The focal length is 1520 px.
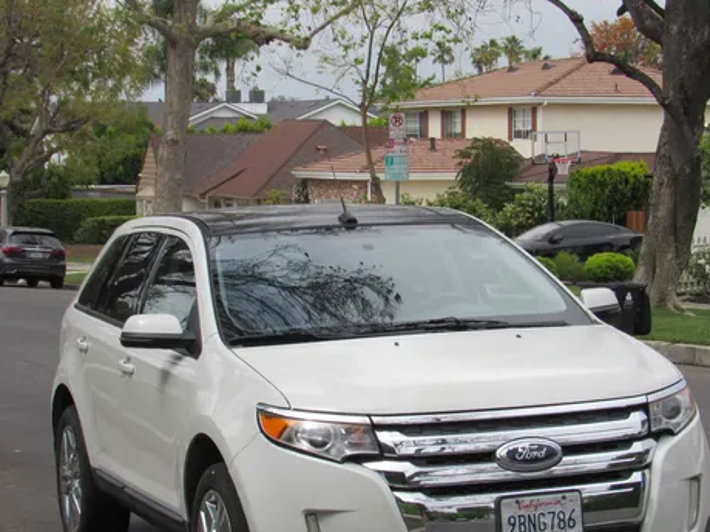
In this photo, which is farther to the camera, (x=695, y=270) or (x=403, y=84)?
(x=403, y=84)

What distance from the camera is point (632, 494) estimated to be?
556cm

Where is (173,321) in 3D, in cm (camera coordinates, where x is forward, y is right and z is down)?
(645, -77, 24)

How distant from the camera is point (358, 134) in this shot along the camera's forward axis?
234ft

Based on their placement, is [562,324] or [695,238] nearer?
[562,324]

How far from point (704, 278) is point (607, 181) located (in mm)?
10598

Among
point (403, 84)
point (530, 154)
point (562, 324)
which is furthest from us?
point (530, 154)

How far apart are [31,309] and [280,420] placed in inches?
910

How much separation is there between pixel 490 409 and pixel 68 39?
49678 millimetres

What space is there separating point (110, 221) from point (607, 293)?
195 feet

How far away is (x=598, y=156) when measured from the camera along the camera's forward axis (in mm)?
53710

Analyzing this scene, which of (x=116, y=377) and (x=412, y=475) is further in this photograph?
(x=116, y=377)

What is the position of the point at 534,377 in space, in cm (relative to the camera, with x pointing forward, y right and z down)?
(562, 66, 41)

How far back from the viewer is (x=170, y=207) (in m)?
39.3

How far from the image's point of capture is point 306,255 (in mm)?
6891

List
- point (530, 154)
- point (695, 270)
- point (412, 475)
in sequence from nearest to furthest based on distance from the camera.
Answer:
point (412, 475)
point (695, 270)
point (530, 154)

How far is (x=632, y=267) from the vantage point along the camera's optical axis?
28.4 m

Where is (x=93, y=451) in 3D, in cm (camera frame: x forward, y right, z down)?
(773, -134, 95)

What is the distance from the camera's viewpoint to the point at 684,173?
22.2m

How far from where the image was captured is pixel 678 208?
2248cm

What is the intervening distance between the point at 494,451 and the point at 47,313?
21.9 meters

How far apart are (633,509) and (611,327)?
1283 mm

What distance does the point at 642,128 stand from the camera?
185 feet
